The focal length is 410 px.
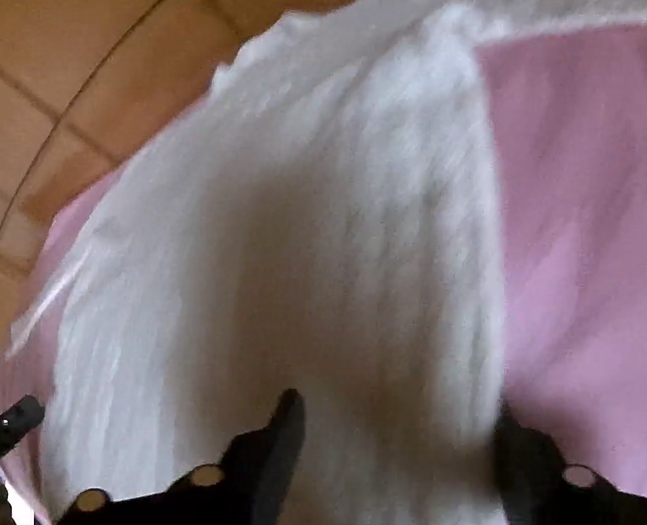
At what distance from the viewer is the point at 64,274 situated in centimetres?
51.6

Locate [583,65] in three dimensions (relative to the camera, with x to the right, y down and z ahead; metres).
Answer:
(0.110, -0.091, 0.139)

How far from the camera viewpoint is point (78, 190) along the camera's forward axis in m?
0.754

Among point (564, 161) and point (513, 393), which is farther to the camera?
point (564, 161)

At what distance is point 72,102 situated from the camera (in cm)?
57.5

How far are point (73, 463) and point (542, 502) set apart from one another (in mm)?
326

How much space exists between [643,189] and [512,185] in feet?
0.148

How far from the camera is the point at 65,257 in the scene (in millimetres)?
562

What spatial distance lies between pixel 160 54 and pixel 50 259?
1.475 ft

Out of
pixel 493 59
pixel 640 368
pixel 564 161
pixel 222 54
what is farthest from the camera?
pixel 222 54

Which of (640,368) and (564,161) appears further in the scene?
(564,161)

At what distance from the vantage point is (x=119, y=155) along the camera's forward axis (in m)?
0.678

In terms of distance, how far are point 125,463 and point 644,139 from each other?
29.7 cm

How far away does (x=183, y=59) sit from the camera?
0.522m

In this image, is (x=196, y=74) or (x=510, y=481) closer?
(x=510, y=481)

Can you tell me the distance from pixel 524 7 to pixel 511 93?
0.107 meters

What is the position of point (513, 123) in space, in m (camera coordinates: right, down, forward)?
(0.072, -0.056, 0.142)

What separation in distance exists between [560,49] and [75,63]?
0.663 metres

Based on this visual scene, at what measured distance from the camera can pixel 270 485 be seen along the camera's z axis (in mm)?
82

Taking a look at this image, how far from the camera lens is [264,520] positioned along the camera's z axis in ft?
0.242

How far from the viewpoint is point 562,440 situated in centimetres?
8.4

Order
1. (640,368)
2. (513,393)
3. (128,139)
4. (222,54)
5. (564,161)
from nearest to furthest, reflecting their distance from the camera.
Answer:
(640,368) → (513,393) → (564,161) → (222,54) → (128,139)

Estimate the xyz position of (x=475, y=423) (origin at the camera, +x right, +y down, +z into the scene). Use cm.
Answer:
(4.1, 4.5, 10.1)
